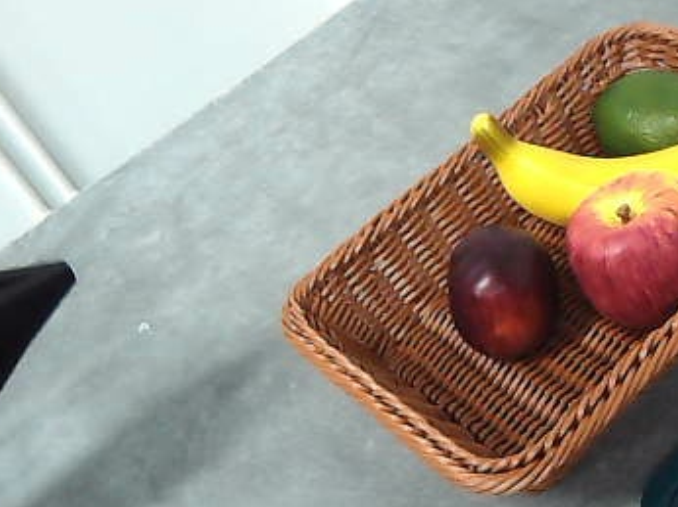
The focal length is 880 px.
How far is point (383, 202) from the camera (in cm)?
59.6
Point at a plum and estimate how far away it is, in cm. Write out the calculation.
Pixel: (502, 290)
Edge pixels: (502, 226), (502, 359)
Size in pixels = 359 - 226 = 133 px
True size ≈ 6.7 cm
Distance from the camera = focal length × true size / size in pixels = 880 × 6.7 / 133 = 44.3 cm
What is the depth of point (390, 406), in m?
0.41
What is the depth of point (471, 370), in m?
0.47
